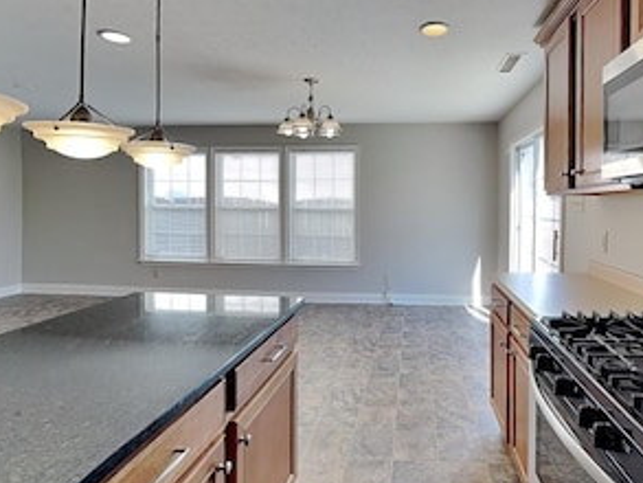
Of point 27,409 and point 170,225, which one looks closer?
point 27,409

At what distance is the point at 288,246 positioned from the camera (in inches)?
290

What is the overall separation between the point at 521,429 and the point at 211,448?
151 cm

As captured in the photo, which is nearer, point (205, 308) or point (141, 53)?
point (205, 308)

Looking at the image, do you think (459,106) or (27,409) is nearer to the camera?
(27,409)

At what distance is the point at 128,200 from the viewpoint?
7.93 meters

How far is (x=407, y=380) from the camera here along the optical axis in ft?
13.3

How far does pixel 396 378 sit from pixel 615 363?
2.98m

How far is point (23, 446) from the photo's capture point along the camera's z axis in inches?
39.3

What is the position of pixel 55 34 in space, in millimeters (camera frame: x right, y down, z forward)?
(-1677, -1351, 3733)

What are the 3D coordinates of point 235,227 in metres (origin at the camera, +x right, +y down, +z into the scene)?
(-1.09, -0.19, 7.53)

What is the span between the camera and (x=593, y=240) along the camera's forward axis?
304 centimetres

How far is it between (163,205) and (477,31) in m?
5.63

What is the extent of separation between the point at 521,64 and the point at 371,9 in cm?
155

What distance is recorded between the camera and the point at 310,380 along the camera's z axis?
4118 mm

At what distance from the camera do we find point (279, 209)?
7376mm

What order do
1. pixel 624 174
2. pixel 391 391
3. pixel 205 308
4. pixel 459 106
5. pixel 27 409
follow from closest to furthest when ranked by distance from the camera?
pixel 27 409 → pixel 624 174 → pixel 205 308 → pixel 391 391 → pixel 459 106

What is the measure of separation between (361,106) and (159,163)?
12.7 feet

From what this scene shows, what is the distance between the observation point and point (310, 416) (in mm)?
3437

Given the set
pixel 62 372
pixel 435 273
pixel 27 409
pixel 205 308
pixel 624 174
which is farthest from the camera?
pixel 435 273

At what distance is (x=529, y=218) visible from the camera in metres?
5.15

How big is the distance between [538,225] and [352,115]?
2735 mm

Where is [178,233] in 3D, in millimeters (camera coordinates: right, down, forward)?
(-1903, -99, 7768)
